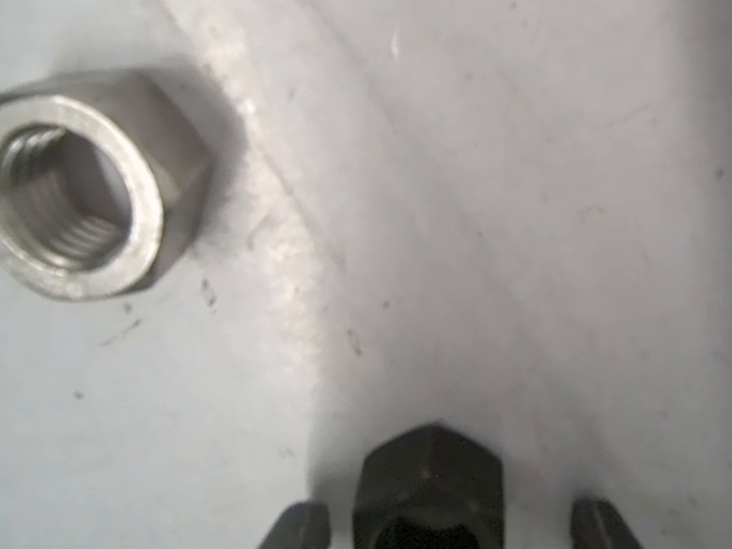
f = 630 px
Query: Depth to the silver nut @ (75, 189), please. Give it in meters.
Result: 0.088 meters.
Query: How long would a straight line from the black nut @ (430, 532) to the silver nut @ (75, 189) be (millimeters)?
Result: 65 millimeters.
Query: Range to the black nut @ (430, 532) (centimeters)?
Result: 9.5 centimeters.
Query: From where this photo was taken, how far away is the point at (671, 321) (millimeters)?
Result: 81 millimeters.
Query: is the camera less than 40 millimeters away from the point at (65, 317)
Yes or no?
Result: No.
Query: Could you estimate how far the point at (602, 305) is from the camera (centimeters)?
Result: 8.2 centimeters.
